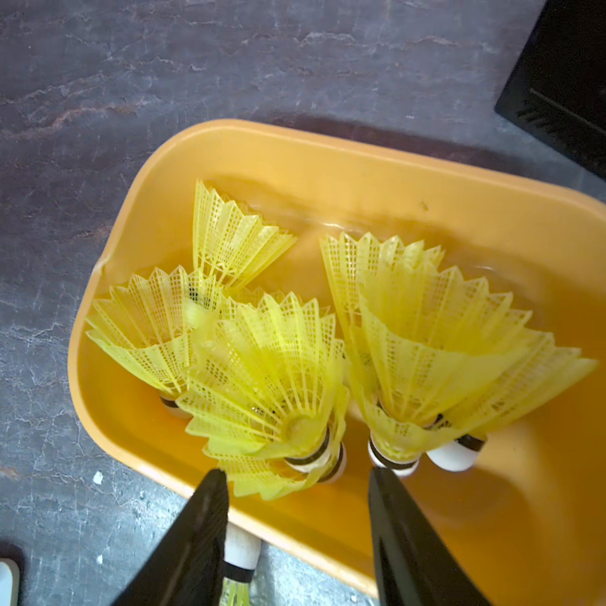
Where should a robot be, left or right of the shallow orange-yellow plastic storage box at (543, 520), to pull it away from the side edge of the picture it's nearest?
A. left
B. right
A
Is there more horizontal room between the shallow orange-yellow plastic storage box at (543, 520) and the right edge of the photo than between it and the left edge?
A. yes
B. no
B
